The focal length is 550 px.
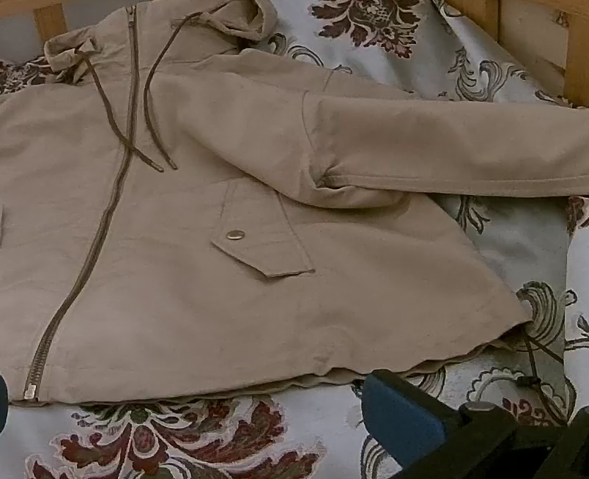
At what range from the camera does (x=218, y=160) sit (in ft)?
1.802

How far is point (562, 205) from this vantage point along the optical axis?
0.343 meters

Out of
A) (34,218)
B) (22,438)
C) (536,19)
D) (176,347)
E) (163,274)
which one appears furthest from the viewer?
(536,19)

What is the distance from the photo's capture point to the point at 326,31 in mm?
646

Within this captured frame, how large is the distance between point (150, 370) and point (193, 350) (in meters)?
0.030

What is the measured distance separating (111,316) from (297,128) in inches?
9.10

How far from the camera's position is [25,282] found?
41.0cm

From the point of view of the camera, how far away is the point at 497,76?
53.3 centimetres

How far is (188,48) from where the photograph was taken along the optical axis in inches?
24.88

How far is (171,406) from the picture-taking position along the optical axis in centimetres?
30.2

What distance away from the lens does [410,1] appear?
0.673 metres

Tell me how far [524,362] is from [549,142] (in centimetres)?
13.7

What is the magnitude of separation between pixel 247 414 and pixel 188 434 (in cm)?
3.4

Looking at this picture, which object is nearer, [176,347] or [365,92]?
[176,347]

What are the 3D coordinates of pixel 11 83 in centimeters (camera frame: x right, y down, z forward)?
(-41.4, -23.8, 71.7)

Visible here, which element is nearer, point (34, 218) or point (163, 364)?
point (163, 364)

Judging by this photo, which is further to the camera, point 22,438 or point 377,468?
point 22,438

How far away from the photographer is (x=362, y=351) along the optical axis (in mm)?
316

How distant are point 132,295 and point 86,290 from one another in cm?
4.3

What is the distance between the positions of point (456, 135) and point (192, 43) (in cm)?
38.8

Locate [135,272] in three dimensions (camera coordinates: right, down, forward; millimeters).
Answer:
(-121, 25, 406)

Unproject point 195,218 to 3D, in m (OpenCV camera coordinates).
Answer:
(-0.086, -0.018, 0.476)

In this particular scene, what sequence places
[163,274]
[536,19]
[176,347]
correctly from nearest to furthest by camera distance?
1. [176,347]
2. [163,274]
3. [536,19]
